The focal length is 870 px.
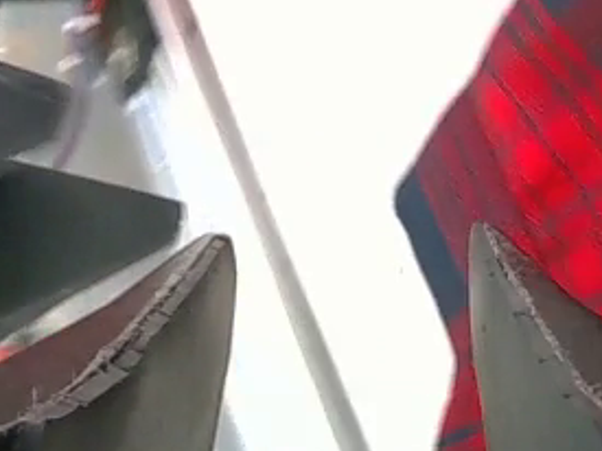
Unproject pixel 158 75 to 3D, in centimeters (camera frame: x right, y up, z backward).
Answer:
(-7.7, 8.2, -48.1)

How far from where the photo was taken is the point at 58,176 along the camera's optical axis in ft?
0.911

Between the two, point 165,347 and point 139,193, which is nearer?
point 165,347

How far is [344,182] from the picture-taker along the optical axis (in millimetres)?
318

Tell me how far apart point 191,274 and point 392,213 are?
174 millimetres

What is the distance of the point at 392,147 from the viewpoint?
11.15 inches

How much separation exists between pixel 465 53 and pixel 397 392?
0.128 meters

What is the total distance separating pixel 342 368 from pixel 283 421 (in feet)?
0.248

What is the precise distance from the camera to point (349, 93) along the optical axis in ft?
0.993

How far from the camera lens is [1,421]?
7.7cm

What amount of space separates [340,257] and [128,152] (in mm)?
257

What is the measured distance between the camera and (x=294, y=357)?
38.5 cm

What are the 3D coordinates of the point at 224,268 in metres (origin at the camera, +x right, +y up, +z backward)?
(-0.012, -0.007, -0.140)

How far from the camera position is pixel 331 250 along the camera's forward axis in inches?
13.24

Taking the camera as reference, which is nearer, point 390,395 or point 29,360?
point 29,360

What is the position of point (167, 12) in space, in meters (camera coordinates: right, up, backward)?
(-0.069, 0.111, -0.454)

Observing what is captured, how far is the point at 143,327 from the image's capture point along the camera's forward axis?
0.104m

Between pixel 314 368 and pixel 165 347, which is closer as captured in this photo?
pixel 165 347

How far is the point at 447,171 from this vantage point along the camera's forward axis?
0.252 m

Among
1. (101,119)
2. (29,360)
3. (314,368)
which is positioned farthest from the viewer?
(101,119)

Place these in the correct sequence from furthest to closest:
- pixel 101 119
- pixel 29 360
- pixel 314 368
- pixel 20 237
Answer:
pixel 101 119 → pixel 314 368 → pixel 20 237 → pixel 29 360

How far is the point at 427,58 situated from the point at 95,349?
18.1 centimetres

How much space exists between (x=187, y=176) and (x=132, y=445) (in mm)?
376
